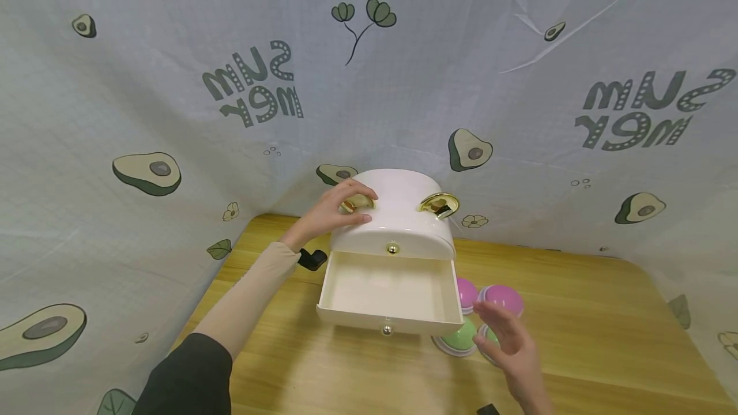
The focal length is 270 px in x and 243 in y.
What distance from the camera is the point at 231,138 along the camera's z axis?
19.11 inches

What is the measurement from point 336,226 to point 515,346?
1.035ft

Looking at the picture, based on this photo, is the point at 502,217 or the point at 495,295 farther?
the point at 502,217

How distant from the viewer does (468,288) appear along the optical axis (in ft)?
1.879

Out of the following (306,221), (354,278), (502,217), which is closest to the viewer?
(306,221)

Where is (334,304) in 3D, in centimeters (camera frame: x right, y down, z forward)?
(-4.1, 18.9, 46.9)

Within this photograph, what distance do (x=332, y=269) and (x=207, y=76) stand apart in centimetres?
40.8

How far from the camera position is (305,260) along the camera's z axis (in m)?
0.418

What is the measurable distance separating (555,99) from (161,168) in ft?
2.068

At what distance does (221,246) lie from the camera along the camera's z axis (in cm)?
63.1

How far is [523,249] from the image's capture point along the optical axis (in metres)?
0.679

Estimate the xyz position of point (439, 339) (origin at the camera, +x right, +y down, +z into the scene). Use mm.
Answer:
(156, 281, 514)

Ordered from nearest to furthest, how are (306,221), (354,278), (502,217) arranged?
(306,221) < (354,278) < (502,217)

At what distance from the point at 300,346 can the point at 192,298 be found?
254 millimetres

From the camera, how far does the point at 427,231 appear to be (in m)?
0.449

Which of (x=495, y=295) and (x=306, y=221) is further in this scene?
(x=495, y=295)

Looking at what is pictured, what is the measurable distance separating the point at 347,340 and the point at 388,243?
0.248m

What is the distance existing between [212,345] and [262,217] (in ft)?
1.572

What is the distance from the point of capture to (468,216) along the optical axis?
0.633 metres

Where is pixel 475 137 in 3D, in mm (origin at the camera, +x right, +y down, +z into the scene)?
(205, -135, 469)

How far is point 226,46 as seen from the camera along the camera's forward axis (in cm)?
38.0

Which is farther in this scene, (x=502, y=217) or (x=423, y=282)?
(x=502, y=217)

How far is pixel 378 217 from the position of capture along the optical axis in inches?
20.19
